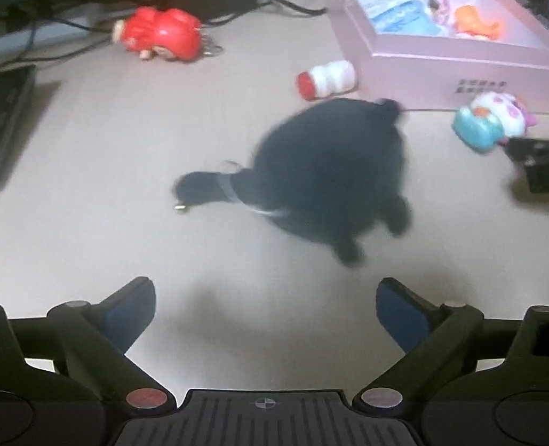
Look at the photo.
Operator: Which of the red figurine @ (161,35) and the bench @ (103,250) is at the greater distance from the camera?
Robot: The red figurine
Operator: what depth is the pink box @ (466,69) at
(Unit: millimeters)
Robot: Approx. 256 millimeters
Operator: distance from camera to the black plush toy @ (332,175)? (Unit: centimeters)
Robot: Approx. 24.9 centimeters
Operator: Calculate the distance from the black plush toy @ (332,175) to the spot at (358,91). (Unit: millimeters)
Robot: Approx. 95 millimeters
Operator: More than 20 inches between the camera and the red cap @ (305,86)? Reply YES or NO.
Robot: NO
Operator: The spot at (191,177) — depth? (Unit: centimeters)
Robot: Approx. 25.1 centimeters
